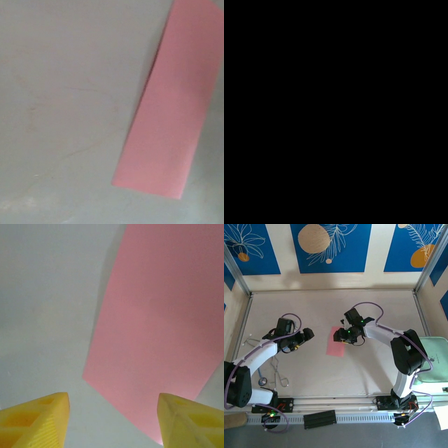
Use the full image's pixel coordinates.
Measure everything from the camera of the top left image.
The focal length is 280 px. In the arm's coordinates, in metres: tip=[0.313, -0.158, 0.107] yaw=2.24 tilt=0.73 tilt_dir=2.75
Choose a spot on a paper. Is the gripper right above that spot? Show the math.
Paper: pixel (173, 103)
Where the gripper would land: (1, 127)
Gap right in the picture ~ 0.163 m
Gap up in the picture ~ -0.007 m, ignoring height (the point only appears above the landing spot because of the viewpoint)
Picture right, in the arm's axes = (cos(yaw), sin(yaw)) = (cos(2.24), sin(2.24)) = (-0.620, 0.784)
Picture up, in the arm's axes = (-sin(yaw), cos(yaw)) = (-0.784, -0.620)
Move = gap right * picture right + gap up * picture up = 0.163 * (-0.620, 0.784) + (-0.007) * (-0.784, -0.620) = (-0.096, 0.132) m
New position = tip + move = (0.313, -0.158) + (-0.096, 0.132) = (0.217, -0.026) m
Length of the move = sqrt((-0.096)**2 + 0.132**2) = 0.163 m
Lined up (within 0.02 m)? 0.163 >= 0.02, so no
